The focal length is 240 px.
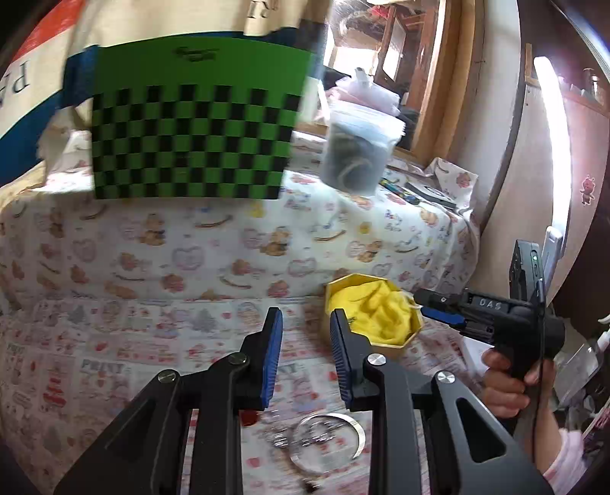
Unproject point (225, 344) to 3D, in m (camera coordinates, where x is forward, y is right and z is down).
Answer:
(0.221, -0.081, 0.093)

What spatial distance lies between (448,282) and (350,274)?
0.272m

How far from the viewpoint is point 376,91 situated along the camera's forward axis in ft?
1.181

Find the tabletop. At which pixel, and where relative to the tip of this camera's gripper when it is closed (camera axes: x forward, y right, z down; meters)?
[114, 343], offset (0.040, -0.195, 0.057)

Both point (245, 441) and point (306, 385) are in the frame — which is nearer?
point (245, 441)

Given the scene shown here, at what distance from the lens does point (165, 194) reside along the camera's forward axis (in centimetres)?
16.4

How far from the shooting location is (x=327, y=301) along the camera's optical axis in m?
0.266

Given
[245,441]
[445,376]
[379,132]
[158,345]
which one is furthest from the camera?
[379,132]

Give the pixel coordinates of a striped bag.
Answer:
(23, 95)

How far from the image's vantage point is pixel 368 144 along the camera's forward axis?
230 millimetres

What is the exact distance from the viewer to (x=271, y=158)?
0.175 meters

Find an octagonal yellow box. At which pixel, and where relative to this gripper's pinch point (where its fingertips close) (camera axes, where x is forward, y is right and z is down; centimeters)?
(376, 318), offset (13.6, 8.8, 4.3)

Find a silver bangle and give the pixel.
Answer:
(328, 442)

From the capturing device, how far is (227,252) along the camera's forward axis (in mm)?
241

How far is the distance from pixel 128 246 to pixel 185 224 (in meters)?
0.070

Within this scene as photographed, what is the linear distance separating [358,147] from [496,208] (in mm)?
315

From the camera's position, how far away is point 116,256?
0.630ft

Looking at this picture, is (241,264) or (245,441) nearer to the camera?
(245,441)

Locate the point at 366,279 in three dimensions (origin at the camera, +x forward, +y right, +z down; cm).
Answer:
(31.2, 8.7, 3.5)

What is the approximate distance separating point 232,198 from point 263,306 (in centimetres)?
13.7

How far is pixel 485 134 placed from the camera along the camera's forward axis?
0.317 m
